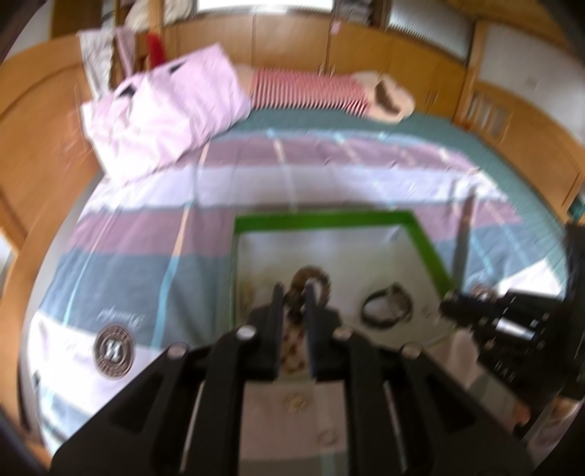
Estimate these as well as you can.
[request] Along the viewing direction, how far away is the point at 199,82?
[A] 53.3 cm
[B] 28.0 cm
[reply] A
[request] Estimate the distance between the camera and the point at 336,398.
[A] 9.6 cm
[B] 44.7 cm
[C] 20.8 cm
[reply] C
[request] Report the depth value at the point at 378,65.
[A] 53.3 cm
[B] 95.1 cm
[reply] B
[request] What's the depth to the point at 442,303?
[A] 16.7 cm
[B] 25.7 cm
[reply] A
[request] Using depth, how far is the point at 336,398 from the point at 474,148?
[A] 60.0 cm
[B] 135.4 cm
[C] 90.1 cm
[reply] B
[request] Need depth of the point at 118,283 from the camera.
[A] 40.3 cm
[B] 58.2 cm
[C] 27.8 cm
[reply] C
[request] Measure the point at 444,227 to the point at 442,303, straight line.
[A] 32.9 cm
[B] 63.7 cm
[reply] A
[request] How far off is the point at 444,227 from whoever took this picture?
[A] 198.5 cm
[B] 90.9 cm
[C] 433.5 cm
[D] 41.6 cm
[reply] D
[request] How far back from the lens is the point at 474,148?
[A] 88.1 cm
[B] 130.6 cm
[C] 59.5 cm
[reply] A
